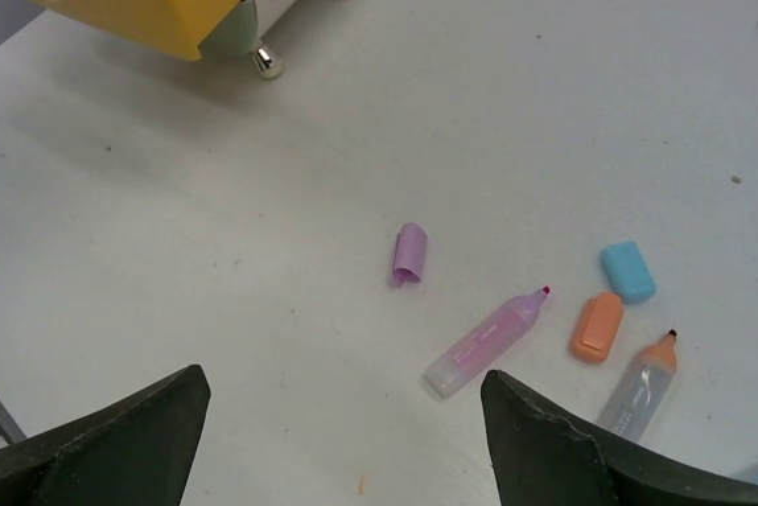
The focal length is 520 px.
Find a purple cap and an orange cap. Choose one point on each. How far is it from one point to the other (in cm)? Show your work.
Purple cap: pixel (412, 241), depth ≈ 37.2 cm
Orange cap: pixel (594, 336), depth ≈ 32.5 cm
Gap across the image ≈ 13.0 cm
Depth gap = 37.2 - 32.5 = 4.7 cm
Distance = √(gap across the image² + depth gap²) = √(13.0² + 4.7²) = 13.8 cm
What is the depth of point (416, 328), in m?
0.364
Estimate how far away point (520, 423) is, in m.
0.115
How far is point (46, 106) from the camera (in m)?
0.532
